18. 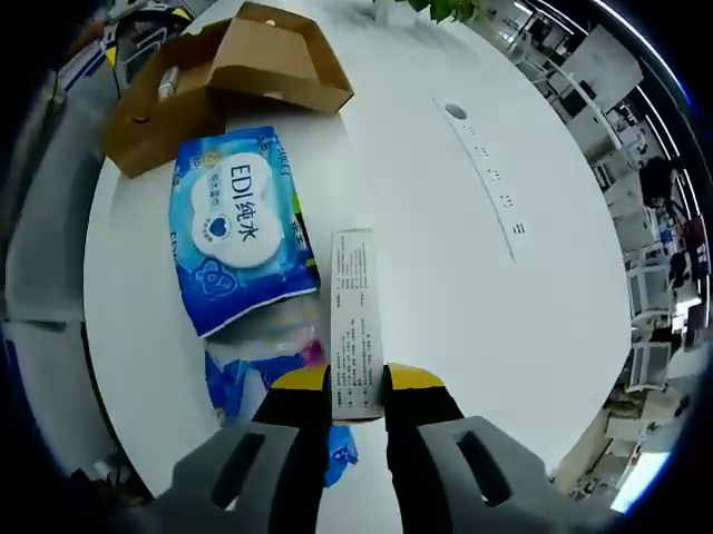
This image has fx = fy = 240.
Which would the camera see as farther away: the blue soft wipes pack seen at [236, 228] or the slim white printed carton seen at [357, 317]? the blue soft wipes pack
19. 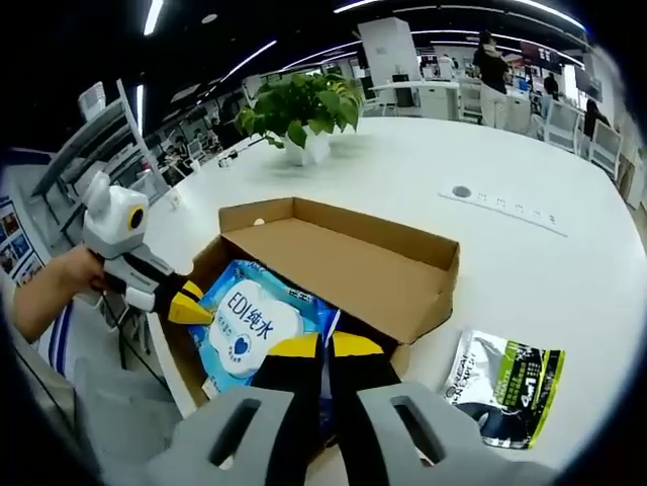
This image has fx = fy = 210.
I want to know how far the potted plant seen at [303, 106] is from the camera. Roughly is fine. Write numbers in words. nineteen inches
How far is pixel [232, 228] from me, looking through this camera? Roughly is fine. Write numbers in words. twelve inches
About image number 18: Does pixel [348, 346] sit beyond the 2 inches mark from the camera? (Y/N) Y
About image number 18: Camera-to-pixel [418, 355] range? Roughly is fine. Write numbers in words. eight inches
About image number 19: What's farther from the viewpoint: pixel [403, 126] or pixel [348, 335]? pixel [403, 126]
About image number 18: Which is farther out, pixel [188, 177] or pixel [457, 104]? pixel [457, 104]
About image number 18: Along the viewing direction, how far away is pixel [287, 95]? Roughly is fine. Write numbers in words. seven inches
